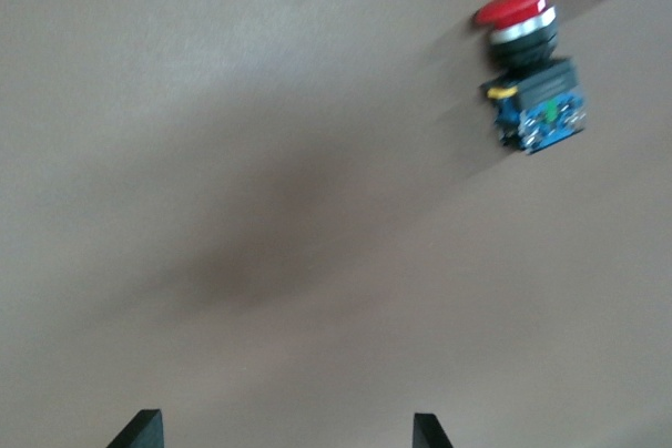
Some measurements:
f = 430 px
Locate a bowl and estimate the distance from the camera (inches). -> This photo doesn't show any bowl.
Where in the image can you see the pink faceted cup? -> I don't see any pink faceted cup in this image.
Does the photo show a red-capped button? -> yes
